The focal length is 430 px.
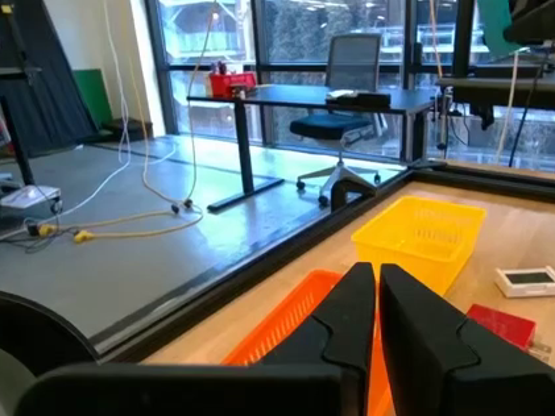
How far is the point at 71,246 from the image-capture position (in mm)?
2680

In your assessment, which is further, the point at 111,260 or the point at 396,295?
the point at 111,260

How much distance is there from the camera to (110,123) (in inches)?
196.84

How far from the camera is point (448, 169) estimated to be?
0.789m

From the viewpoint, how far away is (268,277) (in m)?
0.506

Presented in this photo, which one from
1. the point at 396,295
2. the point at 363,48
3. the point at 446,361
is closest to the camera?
the point at 446,361

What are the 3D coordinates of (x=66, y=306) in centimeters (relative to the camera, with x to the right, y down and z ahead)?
(-95.2, 45.0, 208.2)

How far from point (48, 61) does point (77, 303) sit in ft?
10.020

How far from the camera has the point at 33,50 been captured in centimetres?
411.8

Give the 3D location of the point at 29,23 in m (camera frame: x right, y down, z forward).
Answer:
(-2.196, -1.661, 4.113)

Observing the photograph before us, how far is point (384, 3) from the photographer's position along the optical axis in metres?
3.354

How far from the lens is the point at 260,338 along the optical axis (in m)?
0.323

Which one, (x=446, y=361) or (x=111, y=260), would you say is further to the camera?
(x=111, y=260)

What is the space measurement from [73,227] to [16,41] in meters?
1.166

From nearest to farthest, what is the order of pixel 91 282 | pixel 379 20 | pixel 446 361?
pixel 446 361
pixel 91 282
pixel 379 20

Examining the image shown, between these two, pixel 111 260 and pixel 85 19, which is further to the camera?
pixel 85 19

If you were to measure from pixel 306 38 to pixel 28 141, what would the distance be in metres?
2.625

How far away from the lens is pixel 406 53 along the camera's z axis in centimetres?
337.7

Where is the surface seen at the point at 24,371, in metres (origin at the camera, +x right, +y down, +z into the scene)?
(-0.101, 0.067, 0.186)

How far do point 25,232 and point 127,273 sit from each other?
105.0cm

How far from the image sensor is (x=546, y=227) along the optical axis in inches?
22.06

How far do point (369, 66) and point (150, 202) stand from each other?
191.0 centimetres

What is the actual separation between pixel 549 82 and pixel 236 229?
2.037 m
